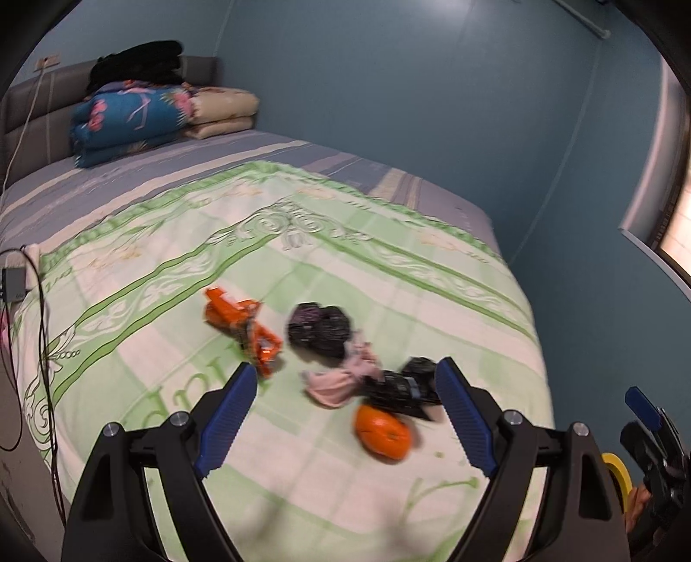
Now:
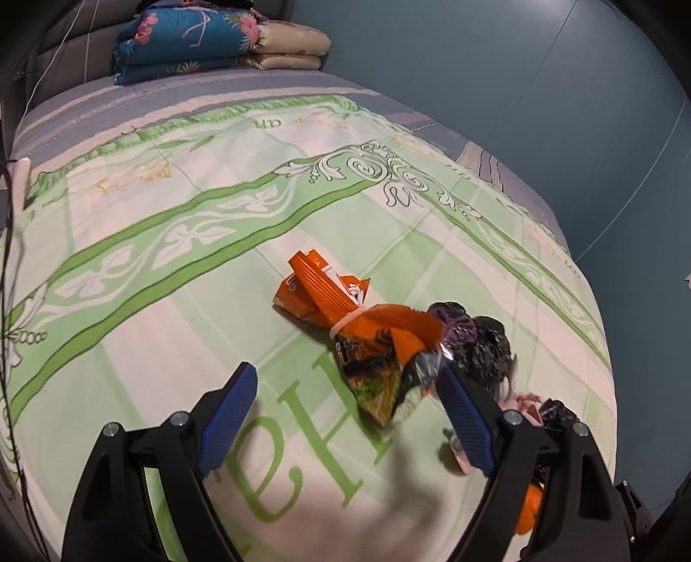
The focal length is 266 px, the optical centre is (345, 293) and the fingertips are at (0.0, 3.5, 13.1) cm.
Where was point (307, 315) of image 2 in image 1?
[222, 323]
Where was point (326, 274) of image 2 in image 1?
[224, 299]
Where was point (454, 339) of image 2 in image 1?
[300, 321]
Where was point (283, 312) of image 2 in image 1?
[211, 324]
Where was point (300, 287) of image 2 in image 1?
[214, 308]
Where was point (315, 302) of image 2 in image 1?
[221, 314]
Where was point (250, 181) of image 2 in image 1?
[191, 252]
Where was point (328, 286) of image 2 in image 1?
[225, 304]
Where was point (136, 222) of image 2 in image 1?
[124, 286]
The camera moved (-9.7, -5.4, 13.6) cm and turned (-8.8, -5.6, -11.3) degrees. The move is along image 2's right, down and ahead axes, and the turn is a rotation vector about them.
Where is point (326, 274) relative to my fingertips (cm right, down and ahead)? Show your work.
Match in image 1: (224, 299)
Lens distortion: too large to triangulate
Estimated depth ≈ 16.2 cm
Right of the camera = (x − centre x) × depth ÷ focal length = (326 − 345) × 16.2 ÷ 266 = -1.2 cm
Down from the camera = (y − centre y) × depth ÷ focal length = (274 − 293) × 16.2 ÷ 266 = -1.2 cm
Offset = (right, down, depth) − fingertips = (-1.2, -1.2, 16.2) − (0.0, 3.5, 13.1) = (-1.2, -4.7, 3.1) cm
Would closing now pinch that exact spot? no
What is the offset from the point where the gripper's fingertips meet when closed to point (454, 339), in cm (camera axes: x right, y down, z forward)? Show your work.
Match in image 1: (300, 321)
Lens distortion: too large to triangulate
Estimated depth ≈ 17.2 cm
Right of the camera ≈ 7.6 cm
Down from the camera ≈ 3.2 cm
Offset = (right, down, depth) − fingertips = (7.6, 3.2, 17.2) − (0.0, 3.5, 13.1) = (7.6, -0.3, 4.1) cm
Would closing now pinch that exact spot? no
